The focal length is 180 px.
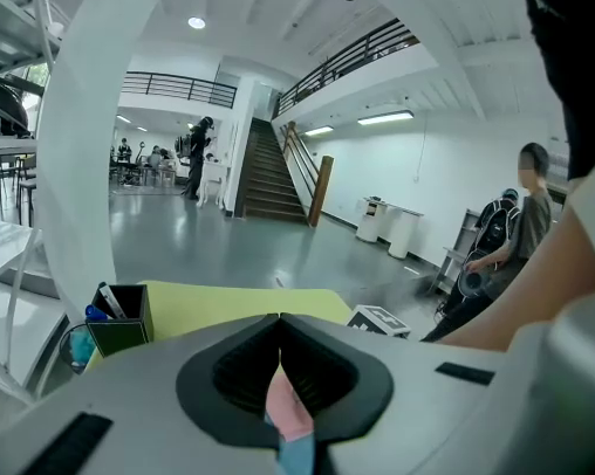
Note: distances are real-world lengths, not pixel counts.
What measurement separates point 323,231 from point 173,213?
2290 millimetres

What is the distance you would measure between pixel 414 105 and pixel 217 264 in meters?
3.715

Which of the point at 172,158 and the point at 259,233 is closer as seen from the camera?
the point at 259,233

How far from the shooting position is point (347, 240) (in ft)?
9.283

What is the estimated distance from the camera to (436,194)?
7.954ft

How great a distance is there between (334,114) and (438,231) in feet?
10.261

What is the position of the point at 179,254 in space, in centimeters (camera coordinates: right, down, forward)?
(-93.4, 14.7, 123.5)

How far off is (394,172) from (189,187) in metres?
3.705

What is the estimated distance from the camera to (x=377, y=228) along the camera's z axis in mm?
3042

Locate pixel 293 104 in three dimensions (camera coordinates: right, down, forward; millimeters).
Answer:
(-34, -3622, 4123)

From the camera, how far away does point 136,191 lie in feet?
7.876

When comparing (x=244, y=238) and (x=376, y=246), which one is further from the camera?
(x=376, y=246)

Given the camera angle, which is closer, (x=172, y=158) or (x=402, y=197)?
(x=402, y=197)

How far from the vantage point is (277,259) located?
163.3cm

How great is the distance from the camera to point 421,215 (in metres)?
2.474

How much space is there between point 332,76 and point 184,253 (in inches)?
164.44

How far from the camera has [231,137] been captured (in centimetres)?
260.2

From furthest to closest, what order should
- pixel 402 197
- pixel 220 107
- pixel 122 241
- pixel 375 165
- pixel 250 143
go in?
pixel 220 107, pixel 375 165, pixel 402 197, pixel 250 143, pixel 122 241

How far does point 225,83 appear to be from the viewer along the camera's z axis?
3.898m

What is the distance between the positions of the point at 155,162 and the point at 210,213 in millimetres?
2666

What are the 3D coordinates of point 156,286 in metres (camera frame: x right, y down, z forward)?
(-0.361, 0.132, 0.370)

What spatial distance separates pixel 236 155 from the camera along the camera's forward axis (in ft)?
7.380

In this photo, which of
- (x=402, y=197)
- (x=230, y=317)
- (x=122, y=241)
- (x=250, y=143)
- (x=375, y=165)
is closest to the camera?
(x=230, y=317)
